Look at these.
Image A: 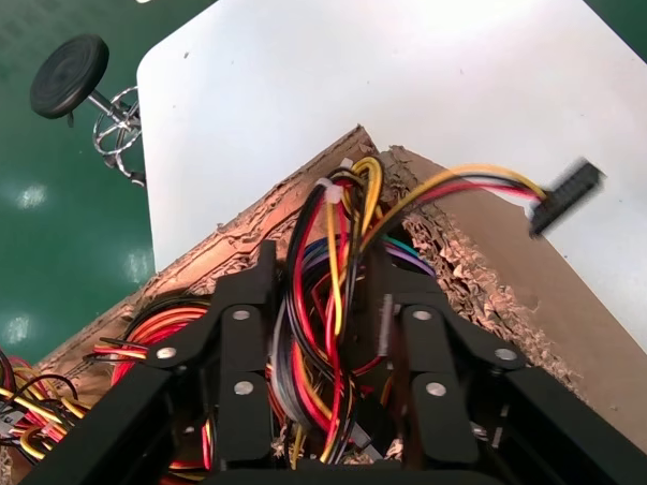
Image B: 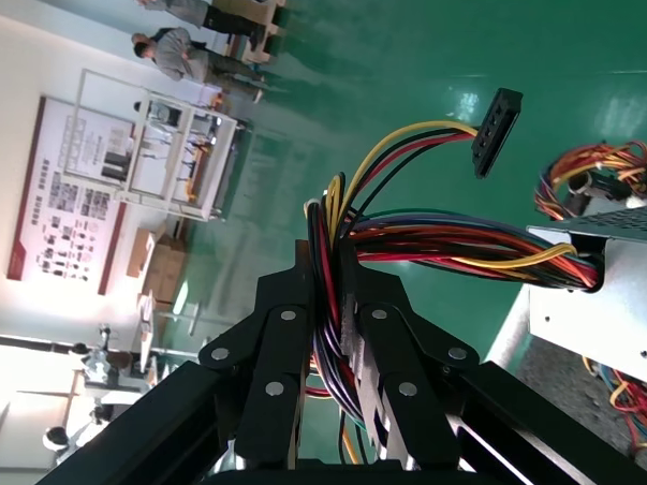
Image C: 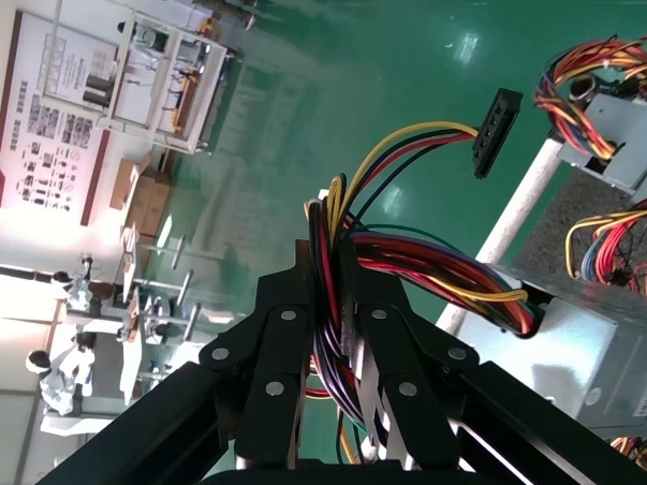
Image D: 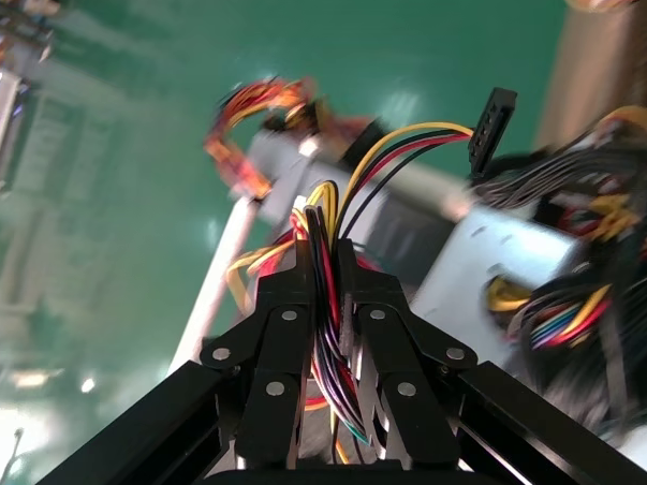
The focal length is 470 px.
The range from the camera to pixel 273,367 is 10 centimetres.
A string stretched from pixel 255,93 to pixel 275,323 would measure 39 centimetres.
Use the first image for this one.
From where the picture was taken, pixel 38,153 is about 225 centimetres away.
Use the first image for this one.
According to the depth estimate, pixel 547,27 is 53 centimetres from the camera.
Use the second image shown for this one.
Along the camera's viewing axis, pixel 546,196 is 49 centimetres out.
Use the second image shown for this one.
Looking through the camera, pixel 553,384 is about 62 centimetres away.
